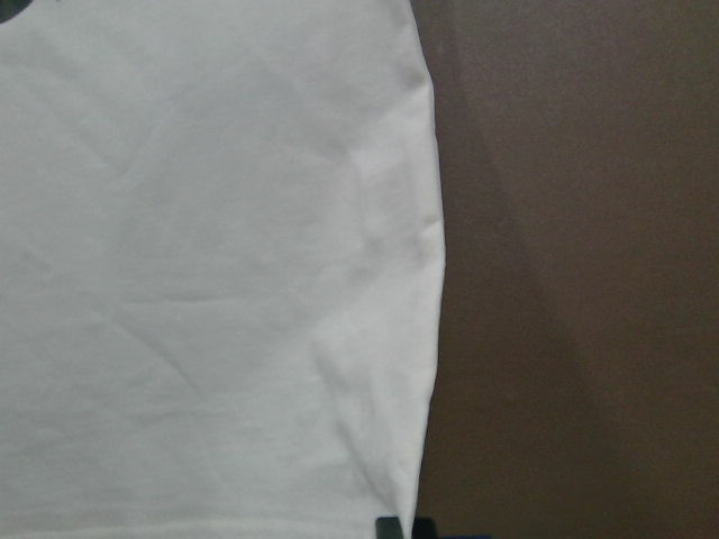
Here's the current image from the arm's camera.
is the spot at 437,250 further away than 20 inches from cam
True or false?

False

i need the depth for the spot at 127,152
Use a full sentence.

From the viewpoint of this photo, the spot at 127,152 is 9.2 inches away.

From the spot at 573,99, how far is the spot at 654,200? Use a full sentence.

The real-world distance between the spot at 573,99 and the spot at 654,200 is approximately 2.0 inches.

